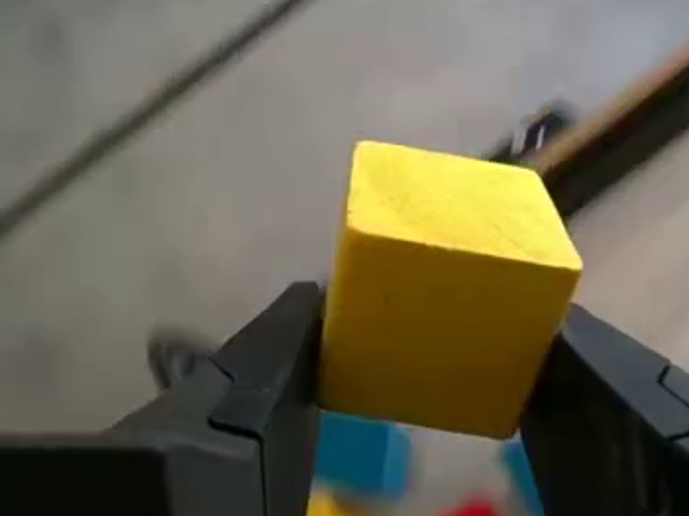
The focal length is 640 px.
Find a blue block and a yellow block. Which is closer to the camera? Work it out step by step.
Blue block: at (364, 446), depth ~ 24.3 cm
Yellow block: at (456, 277), depth ~ 7.9 cm
Comparison: 7.9 < 24.3
Closer: yellow block
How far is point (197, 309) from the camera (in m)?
1.347
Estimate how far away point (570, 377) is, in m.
0.078
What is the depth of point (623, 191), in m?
0.285
